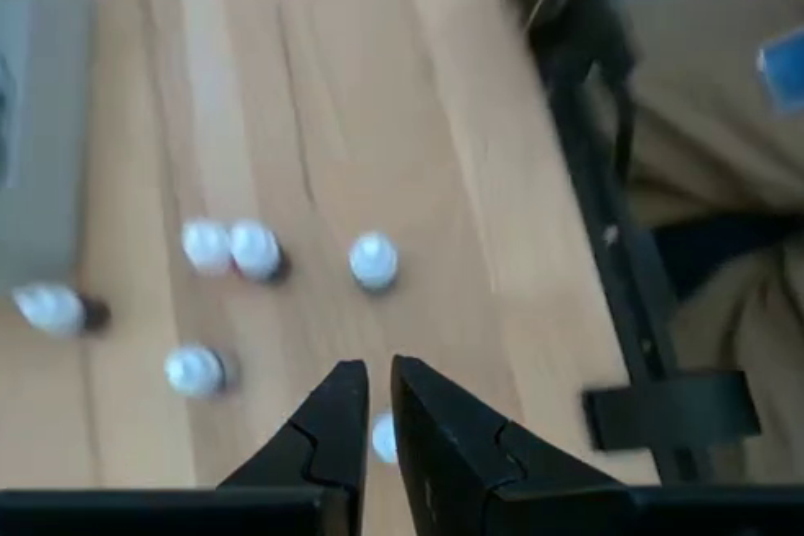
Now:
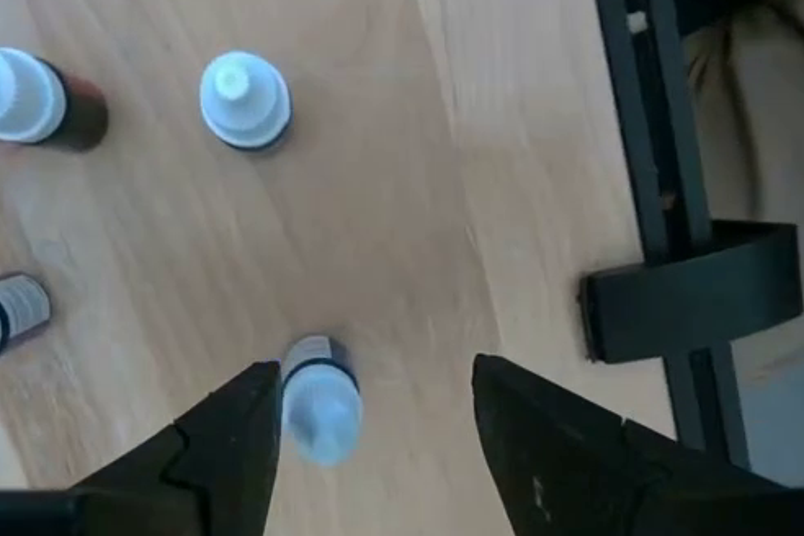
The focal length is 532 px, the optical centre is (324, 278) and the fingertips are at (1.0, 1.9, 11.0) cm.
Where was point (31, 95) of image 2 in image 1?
[270, 252]
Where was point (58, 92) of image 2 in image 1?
[278, 252]
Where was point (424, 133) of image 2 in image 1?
[476, 292]
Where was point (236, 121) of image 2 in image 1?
[368, 271]
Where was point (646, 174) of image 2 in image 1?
[628, 329]
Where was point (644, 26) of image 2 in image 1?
[616, 236]
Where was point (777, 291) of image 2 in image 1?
[733, 412]
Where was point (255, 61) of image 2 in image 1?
[383, 239]
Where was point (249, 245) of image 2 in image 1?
[362, 350]
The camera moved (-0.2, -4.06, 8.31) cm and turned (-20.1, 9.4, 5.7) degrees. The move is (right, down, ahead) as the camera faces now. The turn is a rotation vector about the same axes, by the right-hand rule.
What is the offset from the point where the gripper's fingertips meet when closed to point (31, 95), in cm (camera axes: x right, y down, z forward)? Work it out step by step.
Match in image 1: (270, 252)
Lens distortion: small
Corrected for the turn = (270, 252) rotated by (20.1, -9.4, -5.7) degrees = (157, 60)
Parallax in x = 157 - 31 = 126 px
Pixels from centre = 157 - 324 = -167 px
Depth = (focal length * move right - pixels from centre * move ahead) / parallax = (532 * (-0.2) - (-167) * 8.31) / 126 = (-106.4 - (-1387.77)) / 126 = 1281.37 / 126 = 10.2 cm
Right of the camera = (x - centre x) * depth / focal length = (31 - 324) * 10.2 / 532 = -5.6 cm
Down from the camera = (y - centre y) * depth / focal length = (95 - 278) * 10.2 / 532 = -3.5 cm
From the fingertips = (right, down, depth) - fingertips = (-5.6, -3.5, 10.2) - (1.0, 1.9, 11.0) = (-6.6, -5.4, -0.8) cm
Between the fingers? no
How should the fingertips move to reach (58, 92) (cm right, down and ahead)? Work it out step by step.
Match in image 1: (278, 252)
Lens distortion: small
Corrected for the turn = (278, 252) rotated by (20.1, -9.4, -5.7) degrees = (167, 59)
Parallax in x = 167 - 58 = 109 px
Pixels from centre = 167 - 324 = -157 px
Depth = (focal length * move right - pixels from centre * move ahead) / parallax = (532 * (-0.2) - (-157) * 8.31) / 109 = (-106.4 - (-1304.67)) / 109 = 1198.27 / 109 = 11.0 cm
Right of the camera = (x - centre x) * depth / focal length = (58 - 324) * 11.0 / 532 = -5.5 cm
Down from the camera = (y - centre y) * depth / focal length = (92 - 278) * 11.0 / 532 = -3.8 cm
From the fingertips = (right, down, depth) - fingertips = (-5.5, -3.8, 11.0) - (1.0, 1.9, 11.0) = (-6.5, -5.7, 0.0) cm
Between the fingers? no
